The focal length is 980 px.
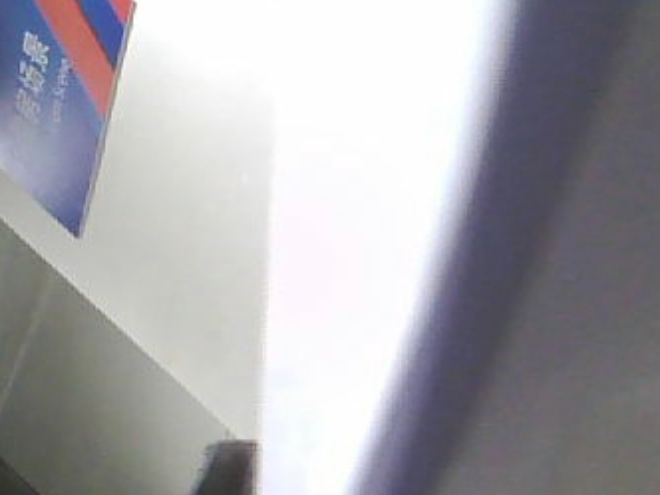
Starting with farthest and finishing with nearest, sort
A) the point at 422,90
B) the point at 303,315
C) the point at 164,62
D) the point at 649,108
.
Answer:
the point at 164,62, the point at 649,108, the point at 422,90, the point at 303,315

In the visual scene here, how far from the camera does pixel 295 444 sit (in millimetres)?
107

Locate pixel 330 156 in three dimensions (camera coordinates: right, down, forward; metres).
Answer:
(0.000, -0.012, 0.133)

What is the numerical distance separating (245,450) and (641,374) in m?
0.24

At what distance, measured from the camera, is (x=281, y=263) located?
5.04 inches

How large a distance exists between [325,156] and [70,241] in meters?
1.82

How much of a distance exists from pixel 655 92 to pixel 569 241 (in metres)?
0.05

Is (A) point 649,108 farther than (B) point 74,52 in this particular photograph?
No

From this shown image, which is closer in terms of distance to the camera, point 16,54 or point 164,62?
point 164,62

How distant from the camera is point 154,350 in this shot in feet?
6.22

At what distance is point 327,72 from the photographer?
0.456ft

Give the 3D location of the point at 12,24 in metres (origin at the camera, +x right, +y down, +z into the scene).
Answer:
(-0.543, -0.382, 1.668)

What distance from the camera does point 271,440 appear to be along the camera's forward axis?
10.9 cm

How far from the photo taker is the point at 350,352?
0.391ft

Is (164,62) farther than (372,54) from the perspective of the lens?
Yes

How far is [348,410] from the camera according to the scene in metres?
0.11

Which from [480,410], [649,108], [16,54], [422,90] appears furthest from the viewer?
[16,54]

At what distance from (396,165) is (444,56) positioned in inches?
1.31

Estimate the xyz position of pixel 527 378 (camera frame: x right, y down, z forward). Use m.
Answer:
(0.068, 0.045, 0.344)

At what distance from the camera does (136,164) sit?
5.445 feet

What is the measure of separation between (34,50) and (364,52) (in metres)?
1.63

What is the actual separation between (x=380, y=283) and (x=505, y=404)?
246mm

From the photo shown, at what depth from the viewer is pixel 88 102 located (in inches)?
65.01
